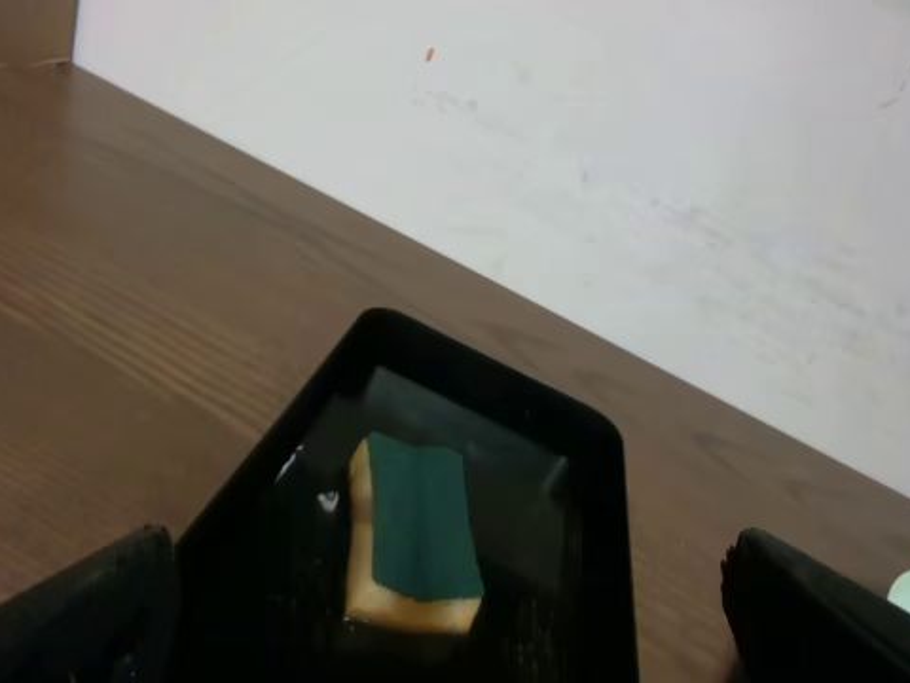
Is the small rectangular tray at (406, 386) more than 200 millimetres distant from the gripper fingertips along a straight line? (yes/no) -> yes
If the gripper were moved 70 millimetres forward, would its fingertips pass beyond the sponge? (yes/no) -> no
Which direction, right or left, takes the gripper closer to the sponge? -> left
